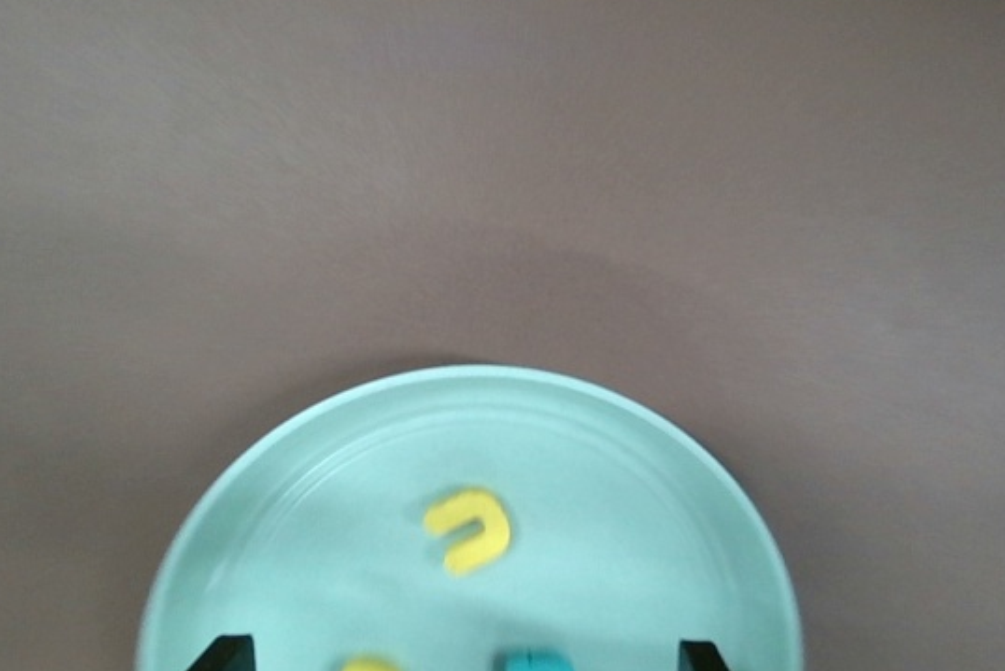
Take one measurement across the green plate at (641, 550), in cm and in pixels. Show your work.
Actual size ~ 19.2 cm
Edges: (150, 602), (794, 602)
Apparent size = 794 - 150 = 644 px
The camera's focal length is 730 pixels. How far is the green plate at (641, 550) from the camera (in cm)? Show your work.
Depth = focal length * actual size / apparent size = 730 * 19.2 / 644 = 21.8 cm
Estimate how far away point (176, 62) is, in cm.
21.5
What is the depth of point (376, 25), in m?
0.217
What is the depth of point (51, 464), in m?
0.230
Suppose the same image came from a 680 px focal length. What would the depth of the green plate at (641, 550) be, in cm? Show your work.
Depth = focal length * actual size / apparent size = 680 * 19.2 / 644 = 20.3 cm
